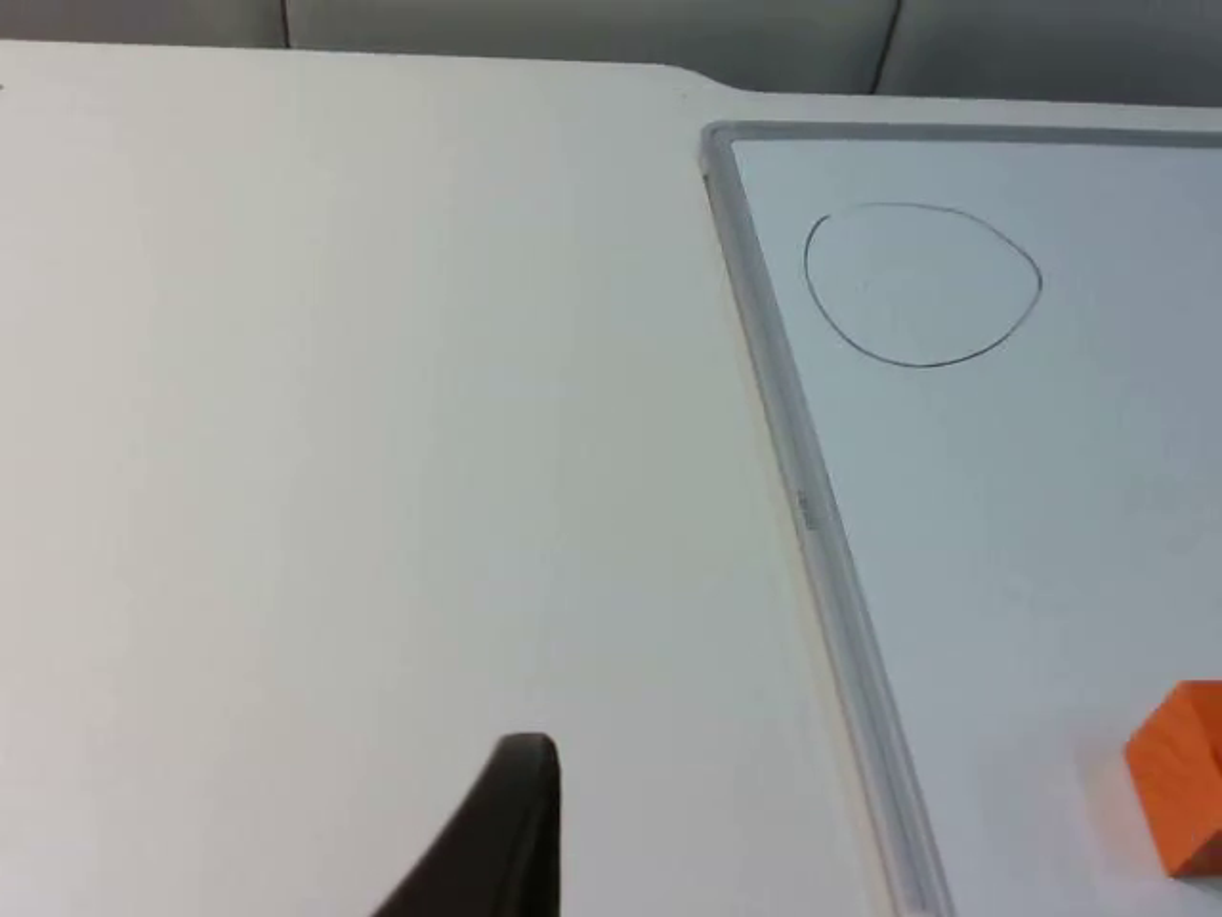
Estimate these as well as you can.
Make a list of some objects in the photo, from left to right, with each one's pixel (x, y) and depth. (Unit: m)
1. whiteboard: [990, 365]; 0.572 m
2. orange block: [1175, 759]; 0.402 m

